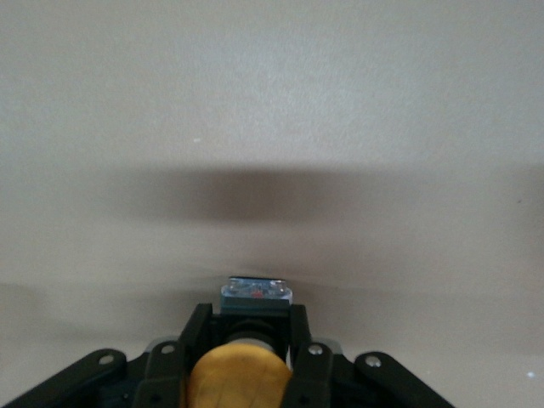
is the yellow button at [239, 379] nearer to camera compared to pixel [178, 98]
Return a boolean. true
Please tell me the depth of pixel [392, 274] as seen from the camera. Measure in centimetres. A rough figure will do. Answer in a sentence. From the lens, pixel [392, 274] is about 19 centimeters away.
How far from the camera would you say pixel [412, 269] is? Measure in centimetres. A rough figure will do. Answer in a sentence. In this image, the depth of pixel [412, 269] is roughly 18 centimeters.
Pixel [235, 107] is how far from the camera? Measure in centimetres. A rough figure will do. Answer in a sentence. In camera coordinates, pixel [235, 107] has a depth of 17 centimeters.
